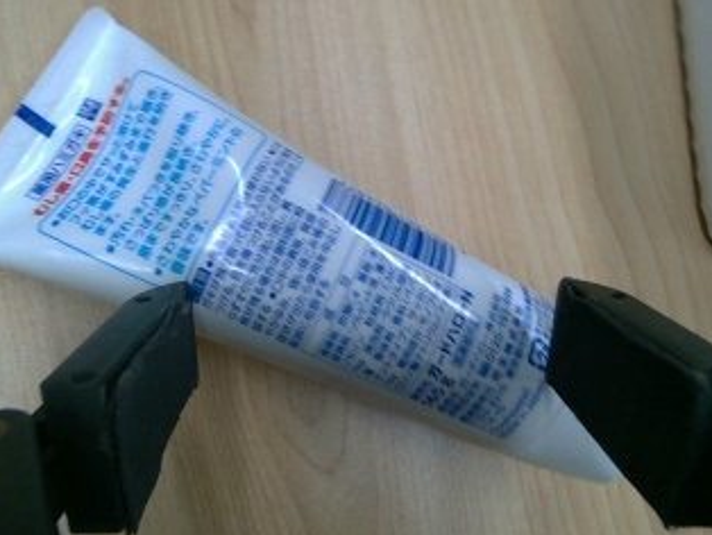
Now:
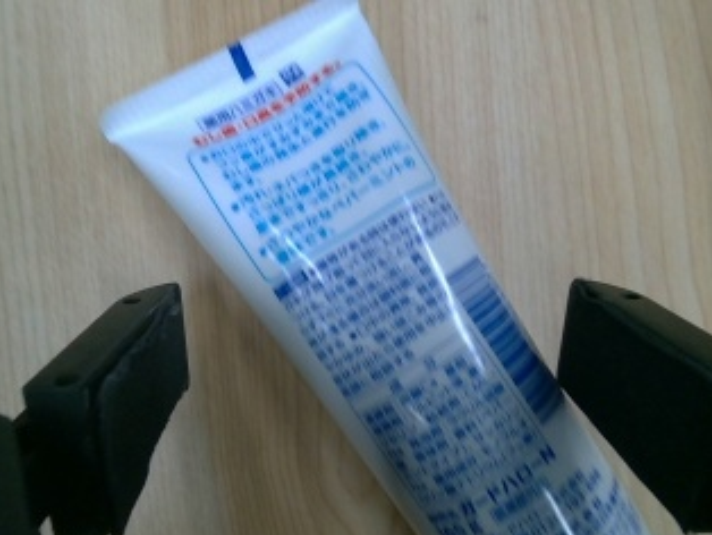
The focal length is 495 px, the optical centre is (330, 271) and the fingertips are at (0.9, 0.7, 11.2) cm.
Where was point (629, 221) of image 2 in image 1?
[509, 160]
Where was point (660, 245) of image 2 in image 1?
[536, 180]
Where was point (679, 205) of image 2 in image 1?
[545, 146]
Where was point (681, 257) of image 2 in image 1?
[552, 189]
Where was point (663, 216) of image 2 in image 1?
[534, 156]
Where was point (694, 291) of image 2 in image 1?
[566, 216]
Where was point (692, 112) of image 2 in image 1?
[546, 71]
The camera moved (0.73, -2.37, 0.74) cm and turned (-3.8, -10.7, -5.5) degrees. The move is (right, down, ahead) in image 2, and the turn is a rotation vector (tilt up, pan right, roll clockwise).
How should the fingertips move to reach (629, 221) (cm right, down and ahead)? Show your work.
In image 1: (509, 160)
Lens distortion: small
Corrected for the turn = (509, 160) rotated by (3.8, 10.7, 5.5) degrees = (640, 137)
Shift in y = 137 - 221 = -84 px
Pixels from centre = 137 - 271 = -134 px
Depth = (focal length · move down - pixels from centre · move ahead) / shift = (495 · (-2.37) - (-134) · 0.74) / (-84) = (-1173.15 - (-99.16)) / (-84) = -1073.99 / (-84) = 12.8 cm
Right of the camera = (x - centre x) · depth / focal length = (629 - 330) · 12.8 / 495 = 7.7 cm
Down from the camera = (y - centre y) · depth / focal length = (221 - 271) · 12.8 / 495 = -1.3 cm
From the fingertips = (right, down, depth) - fingertips = (7.7, -1.3, 12.8) - (0.9, 0.7, 11.2) = (6.8, -2.0, 1.6) cm
Between the fingers? no
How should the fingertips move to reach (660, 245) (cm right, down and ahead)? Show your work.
In image 1: (536, 180)
Lens distortion: small
Corrected for the turn = (536, 180) rotated by (3.8, 10.7, 5.5) degrees = (670, 161)
Shift in y = 161 - 245 = -84 px
Pixels from centre = 161 - 271 = -110 px
Depth = (focal length · move down - pixels from centre · move ahead) / shift = (495 · (-2.37) - (-110) · 0.74) / (-84) = (-1173.15 - (-81.4)) / (-84) = -1091.75 / (-84) = 13.0 cm
Right of the camera = (x - centre x) · depth / focal length = (660 - 330) · 13.0 / 495 = 8.7 cm
Down from the camera = (y - centre y) · depth / focal length = (245 - 271) · 13.0 / 495 = -0.7 cm
From the fingertips = (right, down, depth) - fingertips = (8.7, -0.7, 13.0) - (0.9, 0.7, 11.2) = (7.8, -1.4, 1.8) cm
Between the fingers? no
